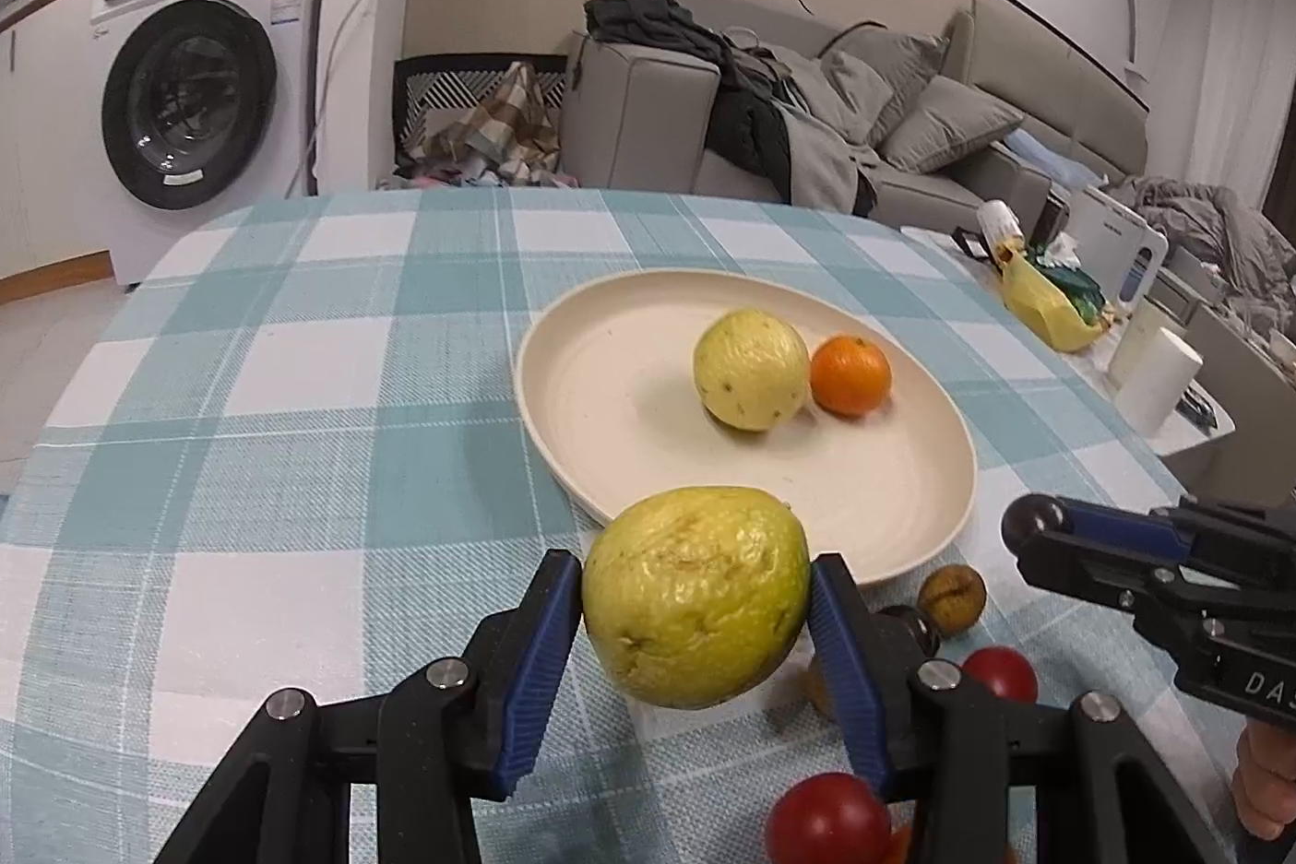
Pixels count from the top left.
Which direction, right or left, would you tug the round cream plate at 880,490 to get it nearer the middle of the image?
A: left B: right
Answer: A
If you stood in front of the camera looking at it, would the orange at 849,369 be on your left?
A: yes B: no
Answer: A
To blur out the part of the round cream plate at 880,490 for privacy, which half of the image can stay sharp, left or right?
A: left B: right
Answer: A
